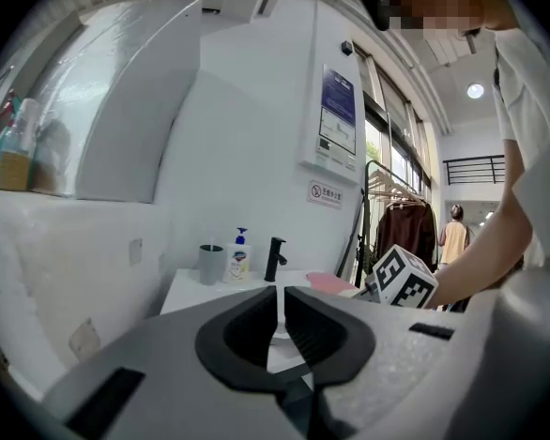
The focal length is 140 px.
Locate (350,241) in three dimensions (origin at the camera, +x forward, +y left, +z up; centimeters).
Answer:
(81.7, -47.4, -13.7)

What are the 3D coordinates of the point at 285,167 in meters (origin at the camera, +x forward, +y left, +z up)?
(0.665, -0.052, 0.258)

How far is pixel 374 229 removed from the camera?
135.1cm

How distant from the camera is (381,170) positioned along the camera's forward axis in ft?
2.925

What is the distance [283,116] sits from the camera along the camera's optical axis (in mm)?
640

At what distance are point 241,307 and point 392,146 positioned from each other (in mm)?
2878

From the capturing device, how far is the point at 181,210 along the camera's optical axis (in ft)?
1.649

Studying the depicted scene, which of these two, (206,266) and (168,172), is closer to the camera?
(206,266)

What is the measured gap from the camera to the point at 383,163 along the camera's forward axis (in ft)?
5.159

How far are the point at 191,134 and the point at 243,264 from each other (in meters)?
0.563

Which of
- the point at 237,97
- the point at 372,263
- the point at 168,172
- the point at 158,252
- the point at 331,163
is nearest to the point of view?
the point at 158,252

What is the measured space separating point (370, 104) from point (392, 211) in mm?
1454

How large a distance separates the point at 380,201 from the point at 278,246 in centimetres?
126.8

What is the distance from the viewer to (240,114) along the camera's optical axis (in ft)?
1.836

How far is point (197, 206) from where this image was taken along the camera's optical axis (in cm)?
52.7

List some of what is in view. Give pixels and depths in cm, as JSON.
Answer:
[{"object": "clothes rack", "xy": [404, 226], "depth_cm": 105.5}]

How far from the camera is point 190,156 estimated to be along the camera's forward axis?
1.643 feet
